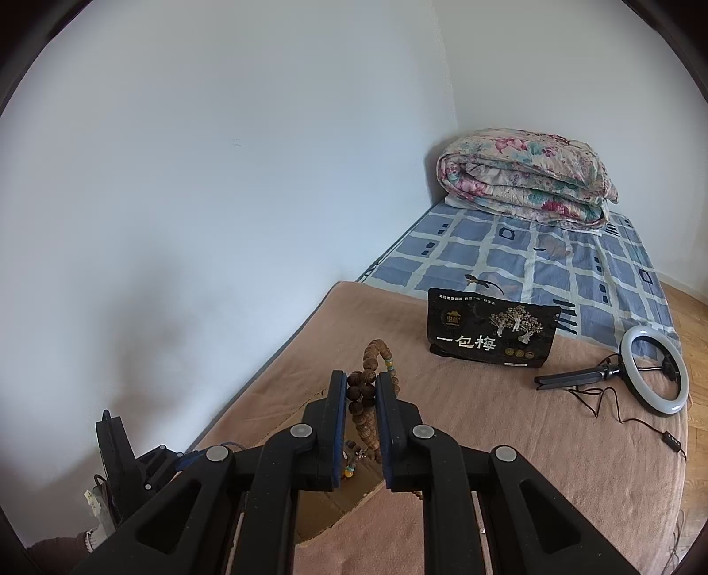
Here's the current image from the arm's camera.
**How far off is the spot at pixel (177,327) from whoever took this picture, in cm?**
40.2 cm

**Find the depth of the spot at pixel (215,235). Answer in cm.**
41.9 cm

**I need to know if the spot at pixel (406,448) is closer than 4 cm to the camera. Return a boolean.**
False

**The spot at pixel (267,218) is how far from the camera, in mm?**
498 mm

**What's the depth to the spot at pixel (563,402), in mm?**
366 mm

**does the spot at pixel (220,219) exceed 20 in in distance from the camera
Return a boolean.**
False

